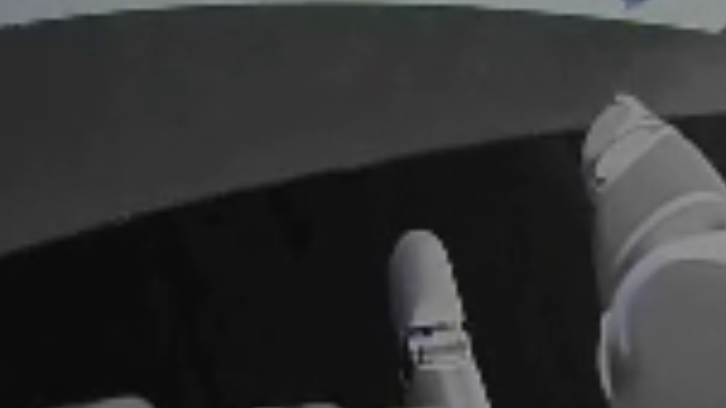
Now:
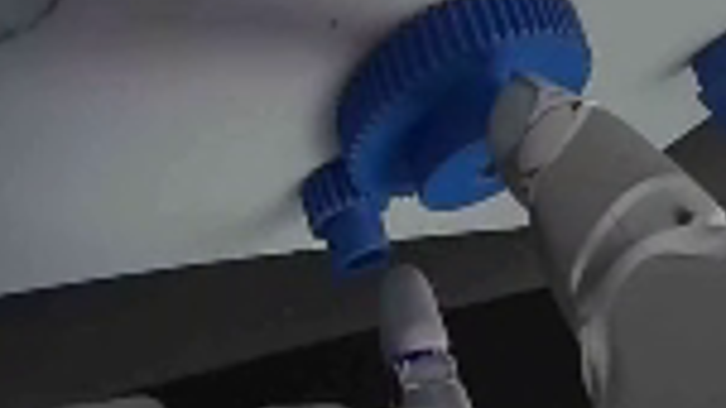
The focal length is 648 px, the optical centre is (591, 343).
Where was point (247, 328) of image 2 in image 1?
[504, 96]
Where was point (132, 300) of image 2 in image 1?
[461, 39]
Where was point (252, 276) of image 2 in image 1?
[531, 36]
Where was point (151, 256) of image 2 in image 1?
out of view
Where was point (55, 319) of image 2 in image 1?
[414, 45]
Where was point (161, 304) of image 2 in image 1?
[473, 50]
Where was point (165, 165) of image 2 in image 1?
out of view
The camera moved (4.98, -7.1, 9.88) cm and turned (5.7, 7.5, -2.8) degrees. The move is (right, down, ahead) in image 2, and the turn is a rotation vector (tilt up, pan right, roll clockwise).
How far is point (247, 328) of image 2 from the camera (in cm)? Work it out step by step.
Same point in image 1: (504, 96)
Lens distortion: too large to triangulate
Depth by eye: about 23.5 cm
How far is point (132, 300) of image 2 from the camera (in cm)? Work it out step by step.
Same point in image 1: (461, 39)
Lens distortion: too large to triangulate
Depth by eye: about 16.3 cm
